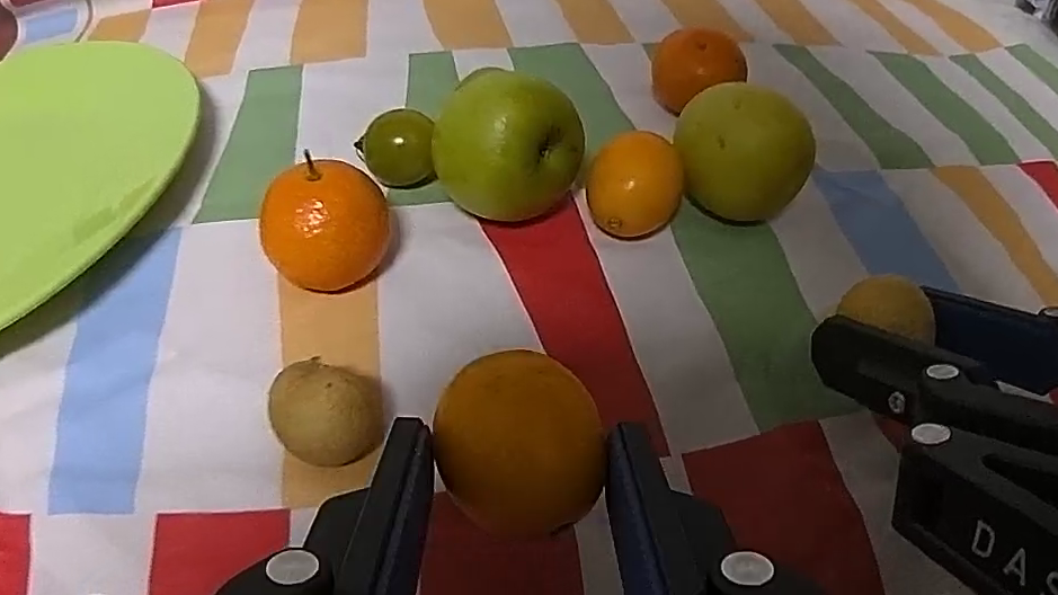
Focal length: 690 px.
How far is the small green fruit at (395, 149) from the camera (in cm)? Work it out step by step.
Physical size: about 2.8 cm
Opposite edges: (394, 110), (396, 188)
Size in the image = sqrt((396 - 394)^2 + (188 - 110)^2) = 78 px
Distance = focal length * physical size / size in the image = 690 * 2.8 / 78 = 24.8 cm
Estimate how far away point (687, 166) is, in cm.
22.8
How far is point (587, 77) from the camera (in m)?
0.312
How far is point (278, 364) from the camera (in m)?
0.188
